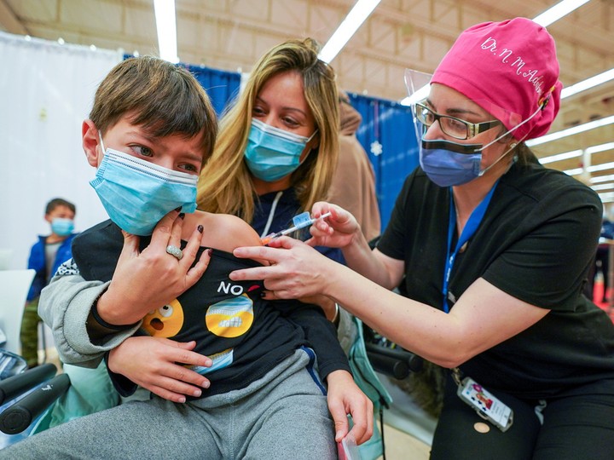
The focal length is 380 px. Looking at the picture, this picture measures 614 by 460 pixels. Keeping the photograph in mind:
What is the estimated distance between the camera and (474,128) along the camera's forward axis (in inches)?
44.5

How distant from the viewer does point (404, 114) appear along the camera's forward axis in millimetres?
4801

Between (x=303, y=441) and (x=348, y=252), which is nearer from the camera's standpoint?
(x=303, y=441)

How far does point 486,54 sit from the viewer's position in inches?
43.6

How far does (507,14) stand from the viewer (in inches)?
293

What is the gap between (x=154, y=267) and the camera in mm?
866

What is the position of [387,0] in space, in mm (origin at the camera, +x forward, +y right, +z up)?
(6926, 1465, 4178)

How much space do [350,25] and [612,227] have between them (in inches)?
181

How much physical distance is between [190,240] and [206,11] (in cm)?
781

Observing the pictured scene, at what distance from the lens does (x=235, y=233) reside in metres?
1.05

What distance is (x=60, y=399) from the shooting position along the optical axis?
1100mm

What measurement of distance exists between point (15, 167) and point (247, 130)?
10.7 ft

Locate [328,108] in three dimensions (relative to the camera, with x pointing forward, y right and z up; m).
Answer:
(1.37, 0.08, 0.44)

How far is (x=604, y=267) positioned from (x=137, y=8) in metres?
10.2

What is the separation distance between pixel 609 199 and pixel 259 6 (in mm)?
15968

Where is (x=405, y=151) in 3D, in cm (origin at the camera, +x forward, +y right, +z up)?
(479, 124, 99)

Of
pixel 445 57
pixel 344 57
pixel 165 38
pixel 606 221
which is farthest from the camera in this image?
pixel 344 57

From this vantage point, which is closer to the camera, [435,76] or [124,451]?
[124,451]

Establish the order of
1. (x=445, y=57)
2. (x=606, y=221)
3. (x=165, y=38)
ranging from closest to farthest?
(x=445, y=57)
(x=606, y=221)
(x=165, y=38)

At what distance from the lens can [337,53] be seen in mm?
6996

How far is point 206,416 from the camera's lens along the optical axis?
0.93 meters

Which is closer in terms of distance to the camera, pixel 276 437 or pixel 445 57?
pixel 276 437

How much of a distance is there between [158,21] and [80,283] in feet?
20.2
